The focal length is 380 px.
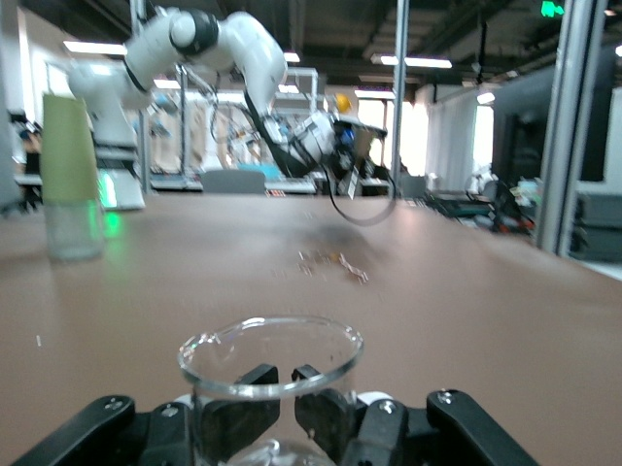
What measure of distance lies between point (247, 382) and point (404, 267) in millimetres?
467

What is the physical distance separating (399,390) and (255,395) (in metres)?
0.18

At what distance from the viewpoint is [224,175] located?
265.7 centimetres

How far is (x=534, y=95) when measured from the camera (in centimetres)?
111.1

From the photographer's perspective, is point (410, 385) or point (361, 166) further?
point (361, 166)

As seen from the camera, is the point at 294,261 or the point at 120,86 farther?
the point at 120,86

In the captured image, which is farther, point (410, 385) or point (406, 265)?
point (406, 265)

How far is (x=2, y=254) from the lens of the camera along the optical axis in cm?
56.7

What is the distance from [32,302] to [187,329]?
18.7 cm

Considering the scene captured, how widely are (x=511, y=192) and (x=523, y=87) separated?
0.33 m

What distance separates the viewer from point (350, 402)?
0.363 ft

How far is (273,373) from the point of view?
0.14 metres

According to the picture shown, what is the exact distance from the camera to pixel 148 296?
0.41 m

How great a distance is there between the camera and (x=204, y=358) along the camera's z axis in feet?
0.41

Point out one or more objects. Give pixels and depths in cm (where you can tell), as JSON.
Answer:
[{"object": "clear glass beaker", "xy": [270, 350]}, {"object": "tall yellow-green bottle", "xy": [70, 180], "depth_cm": 52.0}, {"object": "wet stain", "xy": [335, 262], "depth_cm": 59.1}]

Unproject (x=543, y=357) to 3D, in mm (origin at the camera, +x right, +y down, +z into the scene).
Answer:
(187, 100, 303)

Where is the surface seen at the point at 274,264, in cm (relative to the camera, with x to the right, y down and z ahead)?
(-5.8, 4.5, 56.8)

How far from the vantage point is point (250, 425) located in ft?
0.33
